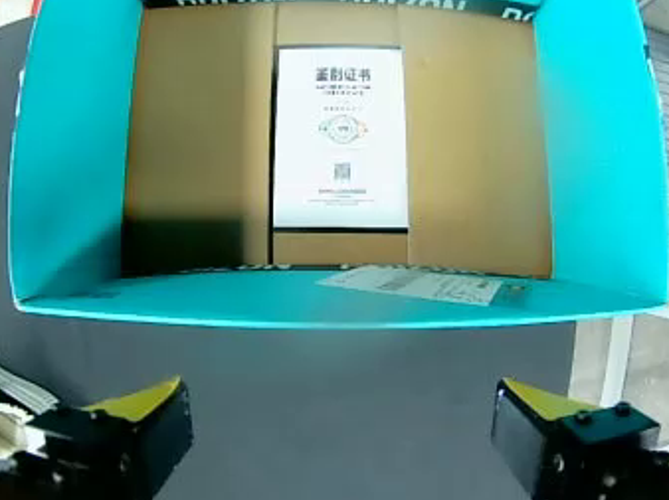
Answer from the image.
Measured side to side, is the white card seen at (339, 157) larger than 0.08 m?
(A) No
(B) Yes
B
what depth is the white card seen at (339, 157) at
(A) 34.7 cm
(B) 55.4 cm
A
